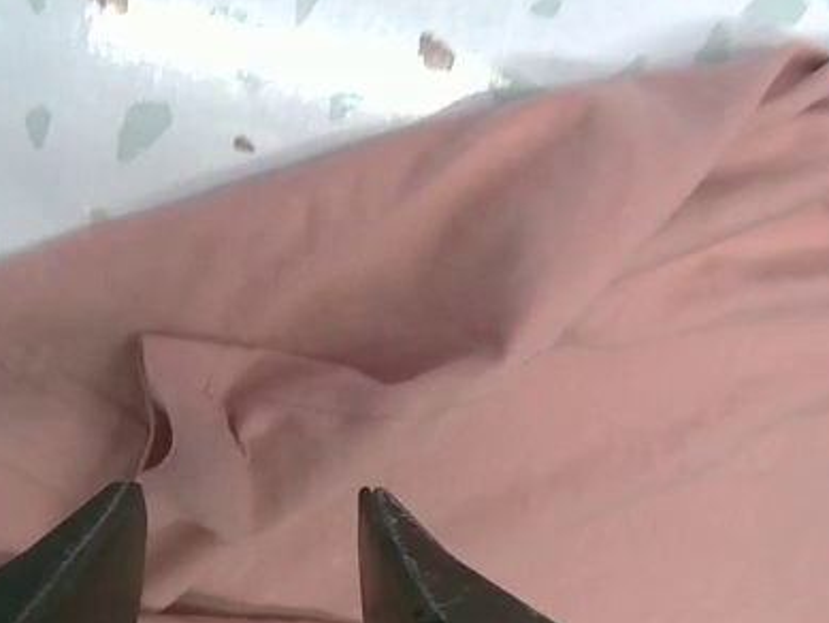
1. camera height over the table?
Approximately 19.5 centimeters.
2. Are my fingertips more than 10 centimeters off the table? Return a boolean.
False.
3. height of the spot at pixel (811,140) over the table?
Approximately 1.7 centimeters.
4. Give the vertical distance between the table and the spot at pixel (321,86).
Approximately 0.0 centimeters.
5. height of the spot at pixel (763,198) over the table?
Approximately 1.6 centimeters.
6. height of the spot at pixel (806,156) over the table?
Approximately 1.7 centimeters.
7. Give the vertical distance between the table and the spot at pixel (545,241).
Approximately 2.3 centimeters.
